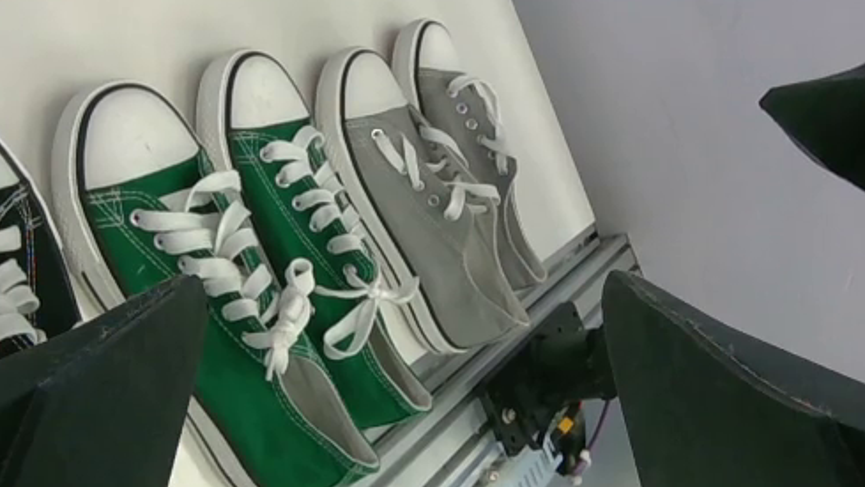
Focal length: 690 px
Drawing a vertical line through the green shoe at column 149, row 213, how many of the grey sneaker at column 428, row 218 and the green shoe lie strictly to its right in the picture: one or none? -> One
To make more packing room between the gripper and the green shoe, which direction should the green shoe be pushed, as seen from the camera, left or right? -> Left
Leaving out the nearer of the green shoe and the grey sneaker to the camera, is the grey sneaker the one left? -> Yes
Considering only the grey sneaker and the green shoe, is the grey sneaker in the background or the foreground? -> The background
